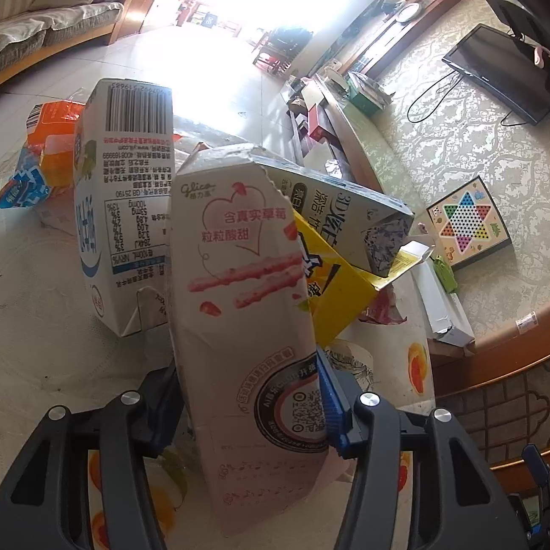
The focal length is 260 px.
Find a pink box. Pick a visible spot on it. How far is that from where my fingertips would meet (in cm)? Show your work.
Where the fingertips would meet: at (251, 353), depth ≈ 13.1 cm
Pink box: at (247, 296), depth ≈ 7.8 cm
Forward = object depth - fingertip depth = 7.8 - 13.1 = -5.3 cm
Right of the fingertips ≈ -0.1 cm
Down from the fingertips ≈ -3.1 cm
Straight-line distance = √(forward² + right² + down²) = √((-5.3)² + (-0.1)² + (-3.1)²) = 6.1 cm
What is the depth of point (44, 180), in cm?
11.1
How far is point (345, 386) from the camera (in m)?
0.085
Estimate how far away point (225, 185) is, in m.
0.077
